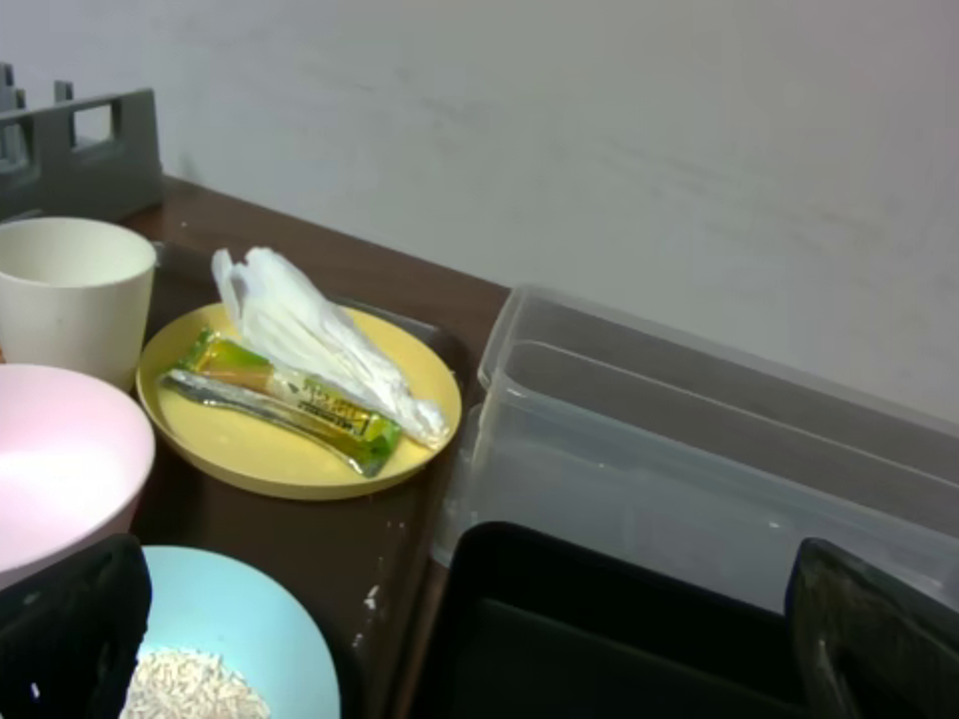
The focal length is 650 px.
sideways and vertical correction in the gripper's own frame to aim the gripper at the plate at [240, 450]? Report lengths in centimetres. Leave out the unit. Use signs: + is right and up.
-11.8, -11.7
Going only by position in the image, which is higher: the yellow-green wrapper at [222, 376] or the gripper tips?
the yellow-green wrapper at [222, 376]
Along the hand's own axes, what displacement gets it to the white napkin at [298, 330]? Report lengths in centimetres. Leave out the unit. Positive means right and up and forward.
-10.5, -8.6, 31.2
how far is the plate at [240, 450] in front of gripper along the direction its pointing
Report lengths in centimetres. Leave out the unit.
22.0
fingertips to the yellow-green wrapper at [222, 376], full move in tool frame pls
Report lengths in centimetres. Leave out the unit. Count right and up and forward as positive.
-13.6, -9.2, 25.7
